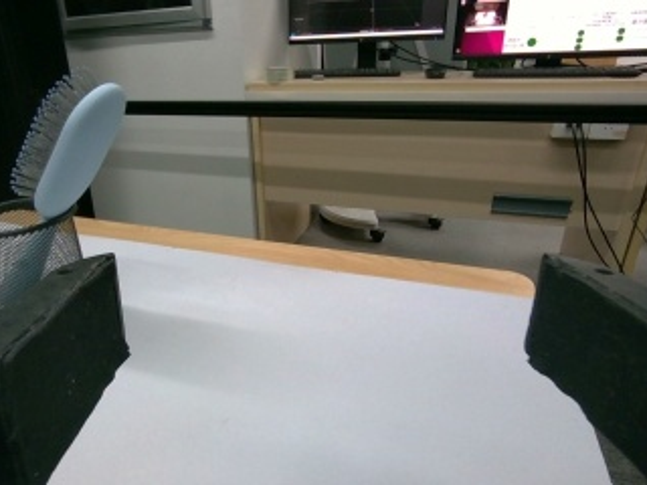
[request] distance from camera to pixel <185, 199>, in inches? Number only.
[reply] 66.1
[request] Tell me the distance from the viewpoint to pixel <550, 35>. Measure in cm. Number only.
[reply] 144.3
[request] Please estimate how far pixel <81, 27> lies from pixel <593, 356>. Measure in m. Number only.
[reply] 1.894
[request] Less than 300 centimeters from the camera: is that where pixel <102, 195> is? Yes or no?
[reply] Yes
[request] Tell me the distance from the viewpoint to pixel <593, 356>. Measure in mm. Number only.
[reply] 82
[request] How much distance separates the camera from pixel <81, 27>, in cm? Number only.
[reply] 152.1
